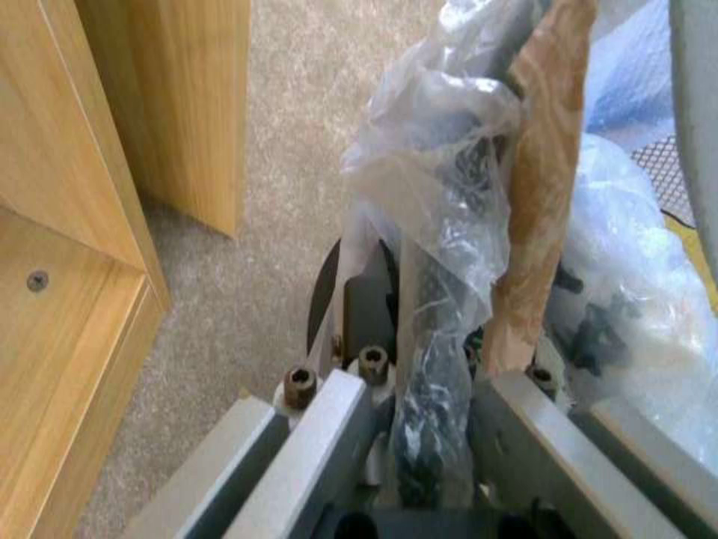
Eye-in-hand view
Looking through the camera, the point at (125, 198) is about 0.247 meters away.
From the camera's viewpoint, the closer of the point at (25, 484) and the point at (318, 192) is the point at (25, 484).
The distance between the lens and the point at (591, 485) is 0.066 meters.
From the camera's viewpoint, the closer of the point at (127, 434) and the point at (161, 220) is the point at (127, 434).
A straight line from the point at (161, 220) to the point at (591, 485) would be 0.471 meters long.
